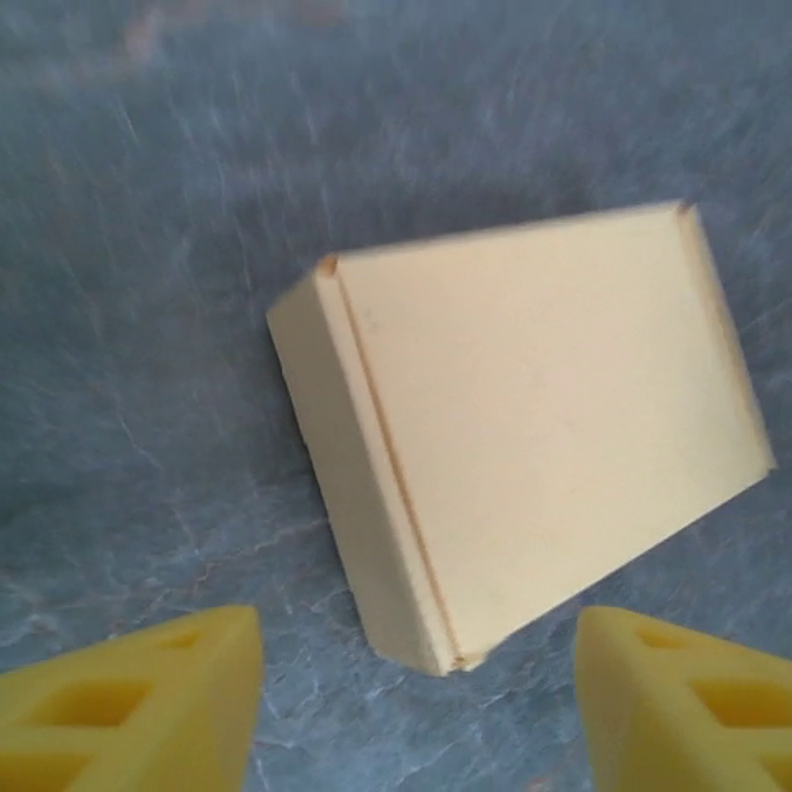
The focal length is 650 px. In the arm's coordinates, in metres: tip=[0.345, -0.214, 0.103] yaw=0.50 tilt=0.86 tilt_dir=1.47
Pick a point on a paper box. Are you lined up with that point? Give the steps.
Paper box: pixel (525, 436)
Going straight down, the gripper lands at: (228, 597)
Offset right in the picture ≈ 0.065 m
Offset up in the picture ≈ 0.041 m
Picture right, in the arm's axes = (cos(yaw), sin(yaw)) = (cos(0.50), sin(0.50)) = (0.878, 0.479)
Picture up, in the arm's axes = (-sin(yaw), cos(yaw)) = (-0.479, 0.878)
Move = offset right × picture right + offset up × picture up = 0.065 × (0.878, 0.479) + 0.041 × (-0.479, 0.878) = (0.037, 0.067) m
Target = tip + move = (0.345, -0.214) + (0.037, 0.067) = (0.382, -0.147) m
Length of the move = √(0.037² + 0.067²) = 0.077 m
Lined up (within 0.02 m)? 0.077 ≥ 0.02, so no
